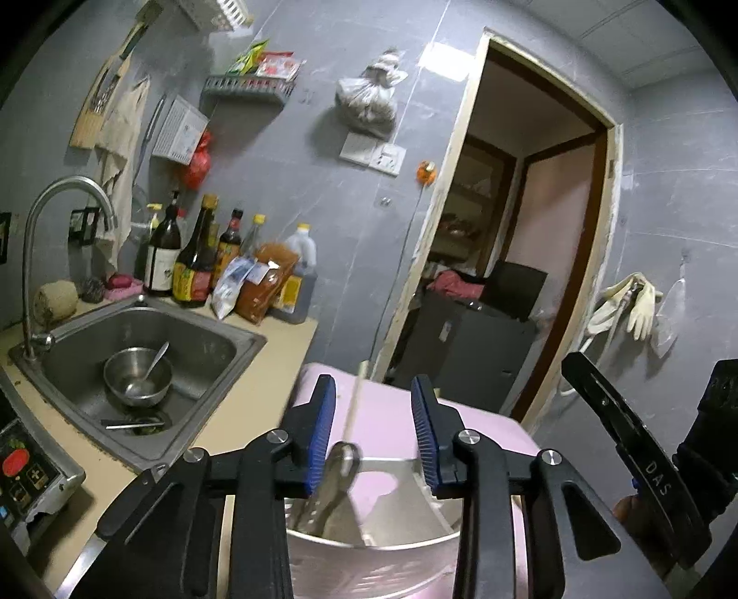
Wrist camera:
What's the camera depth reading for point (x=243, y=475)?
Options: 6 cm | 3 cm
6 cm
Which is nearer in depth, point (x=249, y=414) or point (x=267, y=525)?
Options: point (x=249, y=414) | point (x=267, y=525)
point (x=267, y=525)
Need depth of point (x=354, y=289) from the camera.
Options: 21 cm | 41 cm | 79 cm
79 cm
Say whether point (x=302, y=146) is located less than 30 cm from the camera that shot this.
Options: Yes | No
No
What depth would a depth sensor at the camera report for point (x=507, y=311)?
Options: 223 cm | 144 cm
144 cm
Between point (x=507, y=311) and point (x=500, y=219), what's the distance?
Options: 153 cm | 490 cm | 274 cm | 86 cm
86 cm
How far is point (x=500, y=219) from me, looking through this camera?
Options: 189 cm | 432 cm | 125 cm | 286 cm
189 cm
